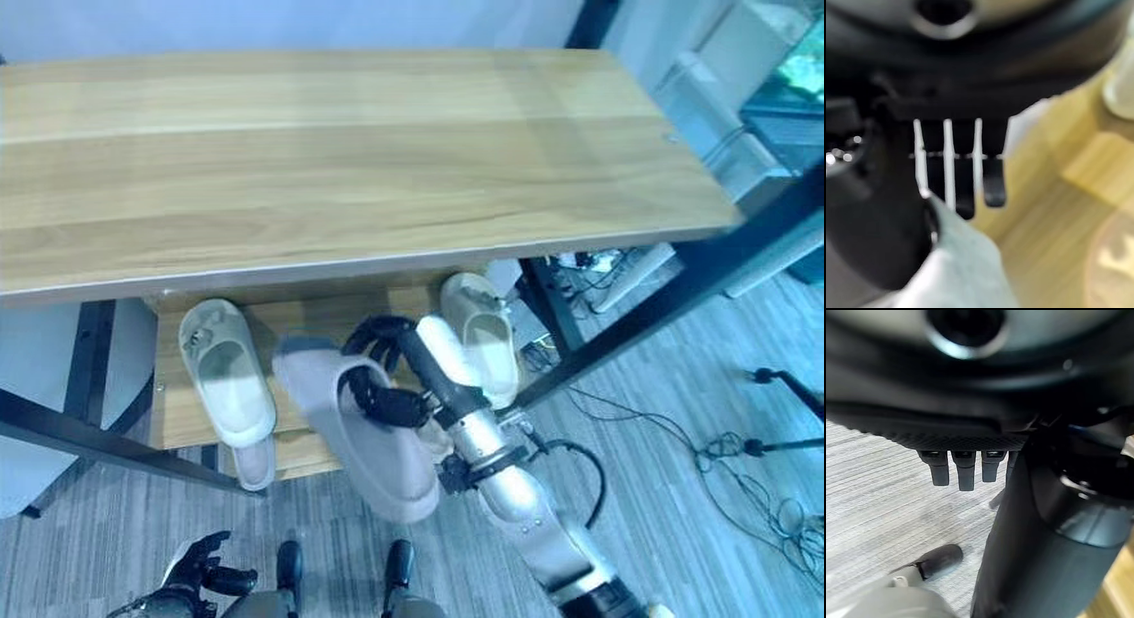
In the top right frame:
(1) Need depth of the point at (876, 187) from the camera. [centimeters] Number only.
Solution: 6
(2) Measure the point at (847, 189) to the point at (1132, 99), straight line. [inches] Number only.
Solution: 11
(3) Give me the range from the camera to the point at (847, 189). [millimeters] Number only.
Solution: 52
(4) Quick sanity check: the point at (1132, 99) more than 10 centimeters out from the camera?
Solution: yes
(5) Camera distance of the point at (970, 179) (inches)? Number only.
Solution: 5
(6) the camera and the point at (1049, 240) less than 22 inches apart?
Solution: yes
